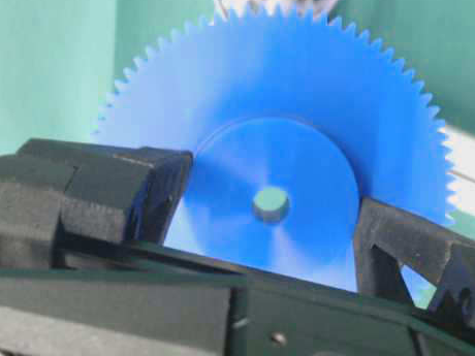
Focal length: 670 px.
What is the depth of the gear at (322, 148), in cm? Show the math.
Actual size ≈ 9.3 cm
Edges: (110, 97), (449, 179)
Size in pixels = √((449 − 110)² + (179 − 97)²) = 349 px
Distance = focal length × actual size ÷ size in pixels = 670 × 9.3 ÷ 349 = 17.9 cm
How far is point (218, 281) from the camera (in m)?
0.104
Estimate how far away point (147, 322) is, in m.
0.091
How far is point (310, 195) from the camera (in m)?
0.178
